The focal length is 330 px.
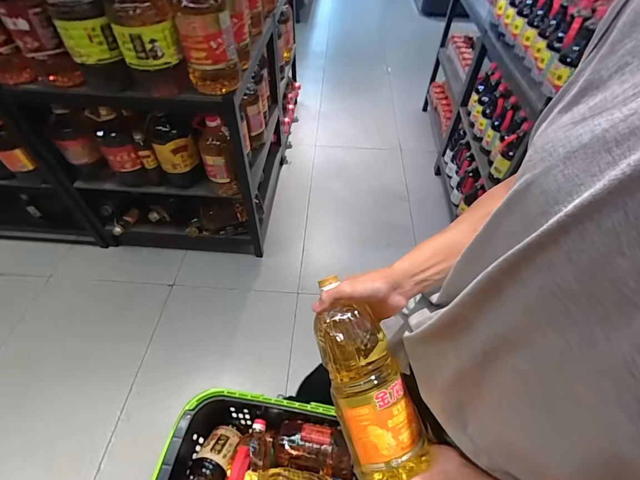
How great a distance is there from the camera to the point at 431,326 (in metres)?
0.383

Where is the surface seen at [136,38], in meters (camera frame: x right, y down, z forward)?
(-0.490, -0.539, 0.884)

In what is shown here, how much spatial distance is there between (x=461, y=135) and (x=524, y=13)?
0.655 metres

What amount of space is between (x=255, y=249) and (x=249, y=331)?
393 mm

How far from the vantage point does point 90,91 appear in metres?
1.034

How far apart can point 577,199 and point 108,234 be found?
1.811 m

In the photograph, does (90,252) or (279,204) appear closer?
(90,252)

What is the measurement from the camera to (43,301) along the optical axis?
1421 mm

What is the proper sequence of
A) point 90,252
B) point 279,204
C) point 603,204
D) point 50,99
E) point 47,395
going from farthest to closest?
point 279,204
point 90,252
point 47,395
point 50,99
point 603,204

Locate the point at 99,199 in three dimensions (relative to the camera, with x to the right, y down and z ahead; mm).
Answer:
(-978, -179, 1469)

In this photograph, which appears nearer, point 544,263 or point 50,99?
point 544,263

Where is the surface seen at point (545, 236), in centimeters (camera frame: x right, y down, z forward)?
(15.8, -0.3, 23.2)

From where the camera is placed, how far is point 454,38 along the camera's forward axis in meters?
2.300

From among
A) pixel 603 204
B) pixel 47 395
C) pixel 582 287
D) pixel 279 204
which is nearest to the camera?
pixel 603 204

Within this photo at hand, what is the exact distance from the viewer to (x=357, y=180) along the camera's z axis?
221.4 centimetres

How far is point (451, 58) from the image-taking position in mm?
2303

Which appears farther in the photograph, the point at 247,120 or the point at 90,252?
the point at 90,252

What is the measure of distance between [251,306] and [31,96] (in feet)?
3.604

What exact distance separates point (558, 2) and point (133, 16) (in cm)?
132.5

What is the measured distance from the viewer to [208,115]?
113.3 centimetres

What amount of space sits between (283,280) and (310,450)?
33.23 inches

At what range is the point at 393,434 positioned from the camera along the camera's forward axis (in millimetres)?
429
